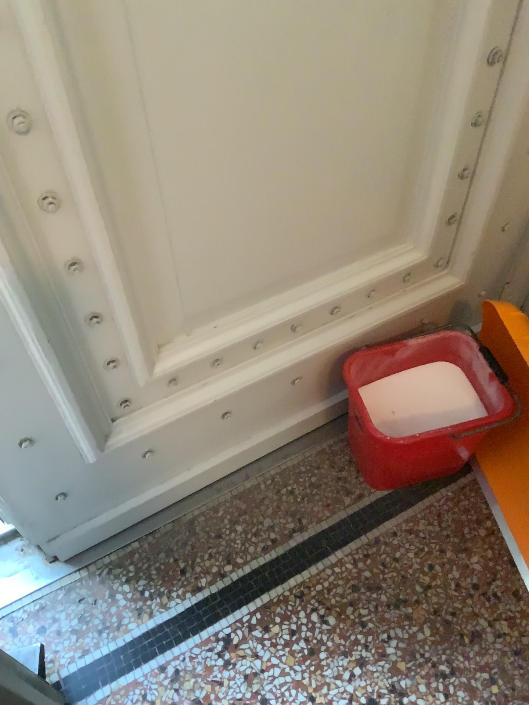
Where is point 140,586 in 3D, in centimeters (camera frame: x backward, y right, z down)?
(-120, -25, 50)

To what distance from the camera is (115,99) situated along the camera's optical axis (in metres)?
0.68

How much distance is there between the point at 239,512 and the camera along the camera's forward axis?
130 centimetres

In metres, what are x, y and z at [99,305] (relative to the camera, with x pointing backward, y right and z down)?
(-0.86, -0.24, -0.06)

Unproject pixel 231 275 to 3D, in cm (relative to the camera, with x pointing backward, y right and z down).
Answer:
(-97, -5, -12)

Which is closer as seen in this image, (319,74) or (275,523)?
(319,74)

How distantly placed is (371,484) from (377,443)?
18cm

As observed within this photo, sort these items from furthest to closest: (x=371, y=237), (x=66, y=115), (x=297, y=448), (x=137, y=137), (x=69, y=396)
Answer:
(x=297, y=448) > (x=371, y=237) > (x=69, y=396) > (x=137, y=137) > (x=66, y=115)

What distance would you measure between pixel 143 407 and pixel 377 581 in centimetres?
59

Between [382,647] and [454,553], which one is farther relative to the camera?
[454,553]

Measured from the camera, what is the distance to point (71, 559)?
1.24 metres

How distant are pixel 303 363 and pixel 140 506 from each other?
47 centimetres

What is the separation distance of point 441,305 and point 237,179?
2.39 ft

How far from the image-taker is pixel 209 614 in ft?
3.83

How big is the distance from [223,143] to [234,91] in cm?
7

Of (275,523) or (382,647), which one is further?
(275,523)

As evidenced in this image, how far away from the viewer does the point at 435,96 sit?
0.93 metres

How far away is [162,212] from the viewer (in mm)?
818

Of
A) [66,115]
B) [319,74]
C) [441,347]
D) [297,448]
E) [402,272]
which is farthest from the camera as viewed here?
[297,448]

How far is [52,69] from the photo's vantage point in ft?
1.96

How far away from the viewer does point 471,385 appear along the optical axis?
1257 millimetres

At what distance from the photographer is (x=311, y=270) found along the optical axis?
3.49 feet

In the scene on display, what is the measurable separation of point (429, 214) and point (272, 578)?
789 millimetres
